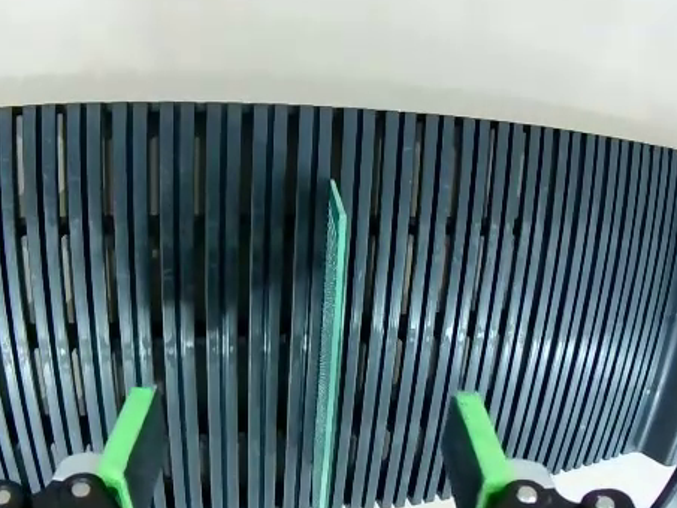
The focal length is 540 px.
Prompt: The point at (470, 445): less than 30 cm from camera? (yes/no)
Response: yes

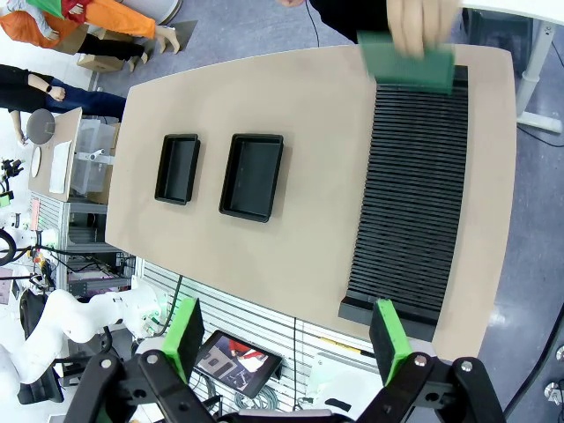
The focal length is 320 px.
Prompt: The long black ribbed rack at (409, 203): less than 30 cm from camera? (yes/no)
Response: no

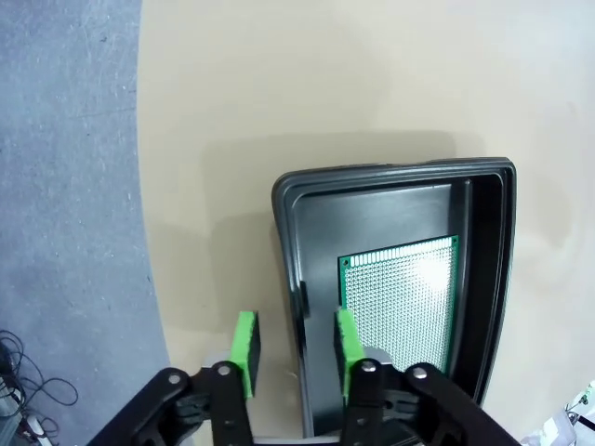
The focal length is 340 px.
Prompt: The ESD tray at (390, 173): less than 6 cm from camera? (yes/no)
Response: no

